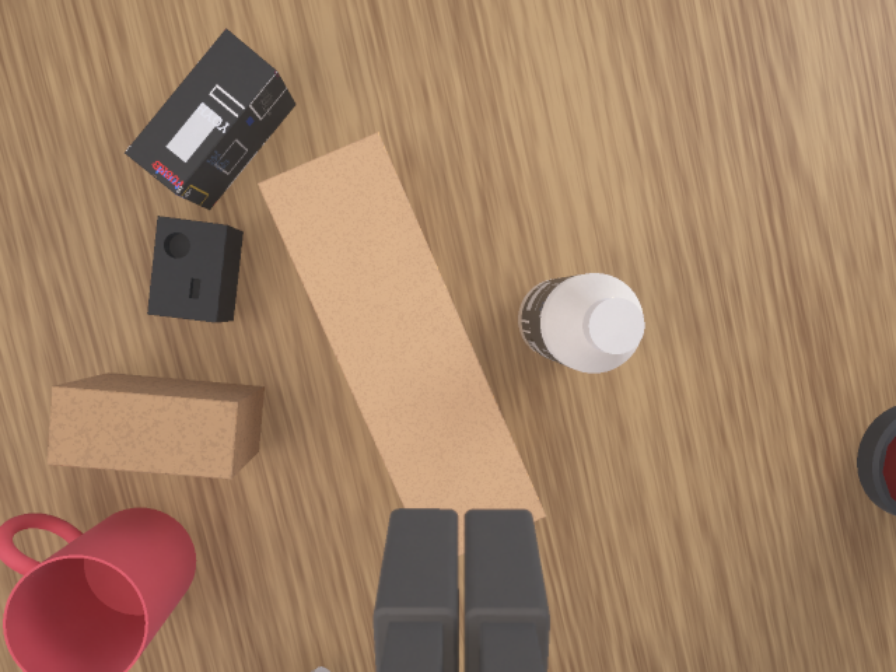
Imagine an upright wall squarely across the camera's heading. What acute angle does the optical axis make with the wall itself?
approx. 5 degrees
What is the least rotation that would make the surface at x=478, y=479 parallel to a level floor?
approx. 0 degrees
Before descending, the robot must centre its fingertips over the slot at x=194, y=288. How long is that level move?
approx. 15.4 centimetres
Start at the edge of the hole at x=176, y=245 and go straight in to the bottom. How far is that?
approx. 1.0 centimetres
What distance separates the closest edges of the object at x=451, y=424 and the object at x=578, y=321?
approx. 4.1 centimetres
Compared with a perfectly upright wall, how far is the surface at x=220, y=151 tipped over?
approx. 1 degree
